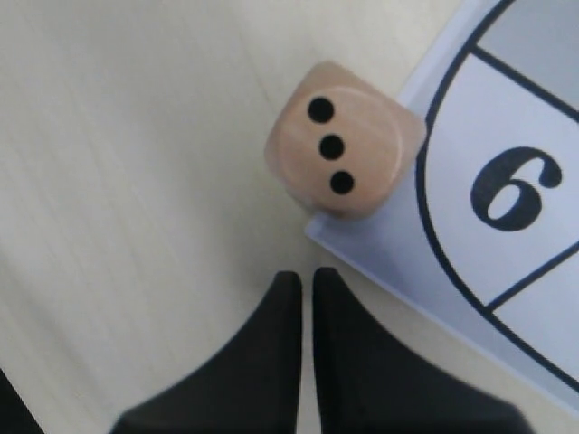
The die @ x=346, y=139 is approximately 3 cm in width.
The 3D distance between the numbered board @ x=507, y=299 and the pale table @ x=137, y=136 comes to 12 cm.
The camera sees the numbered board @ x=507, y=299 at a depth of 13 cm.
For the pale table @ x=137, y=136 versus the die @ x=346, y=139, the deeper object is the pale table.
